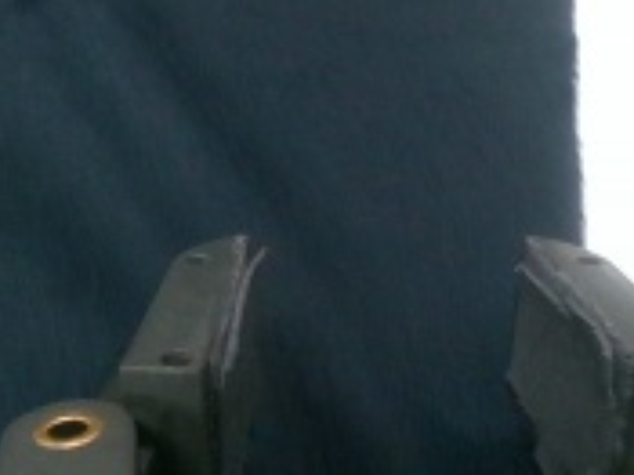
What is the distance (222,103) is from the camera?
7.43 inches

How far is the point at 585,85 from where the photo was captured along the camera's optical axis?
195mm

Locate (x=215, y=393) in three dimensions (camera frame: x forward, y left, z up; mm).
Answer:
(80, 10, -16)

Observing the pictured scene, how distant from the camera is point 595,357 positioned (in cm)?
8.4

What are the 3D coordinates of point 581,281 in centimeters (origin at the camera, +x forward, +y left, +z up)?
(9.6, -3.2, -0.5)

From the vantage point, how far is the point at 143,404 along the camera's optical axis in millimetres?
77

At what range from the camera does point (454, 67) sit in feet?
0.647

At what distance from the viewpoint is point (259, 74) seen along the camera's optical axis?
7.61 inches

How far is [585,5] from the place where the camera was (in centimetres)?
21.4

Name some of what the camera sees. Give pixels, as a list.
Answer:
- vest fabric (5,117)

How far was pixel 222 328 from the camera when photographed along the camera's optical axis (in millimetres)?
86
